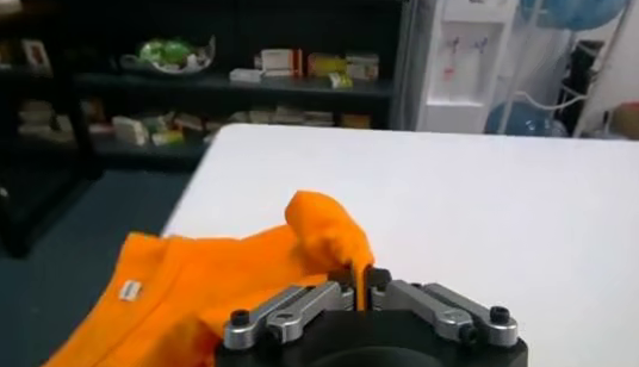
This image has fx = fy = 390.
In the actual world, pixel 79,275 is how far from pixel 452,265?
1.459 meters

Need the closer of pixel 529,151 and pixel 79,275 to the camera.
Pixel 529,151

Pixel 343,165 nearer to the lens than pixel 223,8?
Yes

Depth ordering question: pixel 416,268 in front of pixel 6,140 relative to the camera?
Yes

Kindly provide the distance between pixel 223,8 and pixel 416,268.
1.653 meters

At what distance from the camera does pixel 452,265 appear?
0.392 meters

